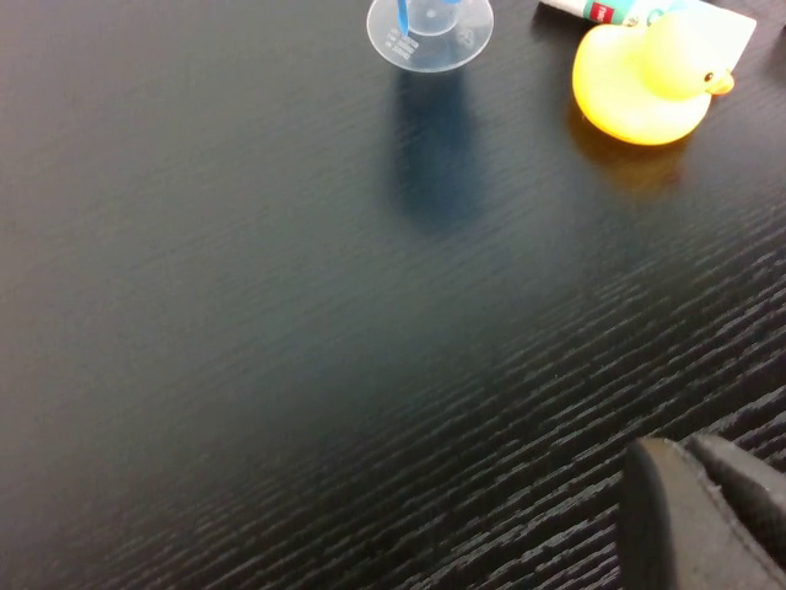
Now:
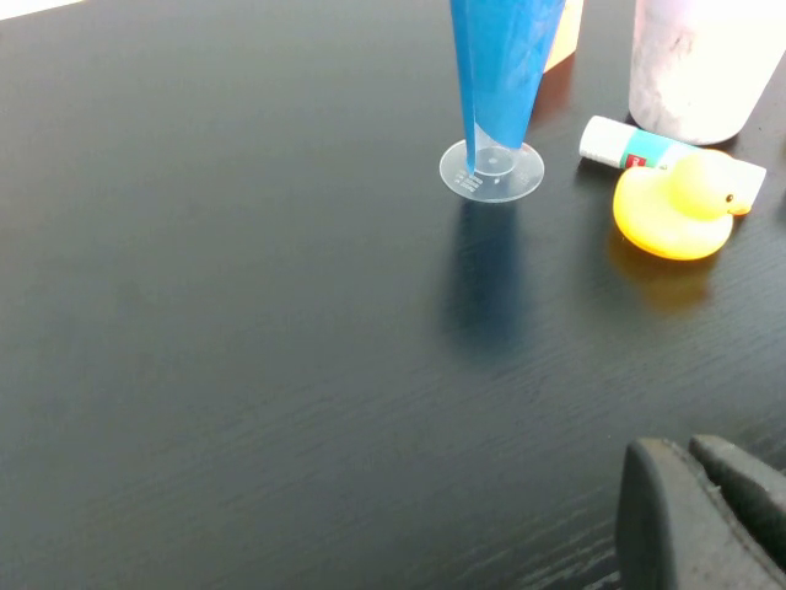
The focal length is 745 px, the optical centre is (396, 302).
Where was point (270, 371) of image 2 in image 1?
[178, 313]
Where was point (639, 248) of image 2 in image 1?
[600, 131]
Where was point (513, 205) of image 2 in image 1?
[457, 75]
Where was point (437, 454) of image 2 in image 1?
[368, 407]
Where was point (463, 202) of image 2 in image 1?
[398, 72]
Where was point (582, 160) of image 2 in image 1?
[539, 6]
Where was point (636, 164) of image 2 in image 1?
[602, 16]
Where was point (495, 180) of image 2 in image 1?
[434, 41]
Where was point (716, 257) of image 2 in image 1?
[691, 136]
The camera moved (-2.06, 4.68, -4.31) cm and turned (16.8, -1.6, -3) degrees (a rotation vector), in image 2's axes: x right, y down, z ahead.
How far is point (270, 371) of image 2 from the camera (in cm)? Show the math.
Same point in image 1: (178, 313)
Lens distortion: small
With the camera's turn undone = (178, 313) rotated by (-16.8, 1.6, 3) degrees = (185, 526)
Shift in y = 526 - 371 = 155 px
Pixels from centre = 526 - 302 = 224 px
Depth = (focal length · move down - pixels from centre · move ahead) / shift = (745 · 4.68 - 224 · (-4.31)) / 155 = (3486.6 - (-965.44)) / 155 = 4452.04 / 155 = 28.7 cm
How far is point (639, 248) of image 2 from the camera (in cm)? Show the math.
Same point in image 1: (600, 131)
Lens distortion: small
With the camera's turn undone = (600, 131) rotated by (-16.8, 1.6, 3) degrees = (621, 363)
Shift in y = 363 - 248 = 115 px
Pixels from centre = 363 - 302 = 61 px
Depth = (focal length · move down - pixels from centre · move ahead) / shift = (745 · 4.68 - 61 · (-4.31)) / 115 = (3486.6 - (-262.91)) / 115 = 3749.51 / 115 = 32.6 cm
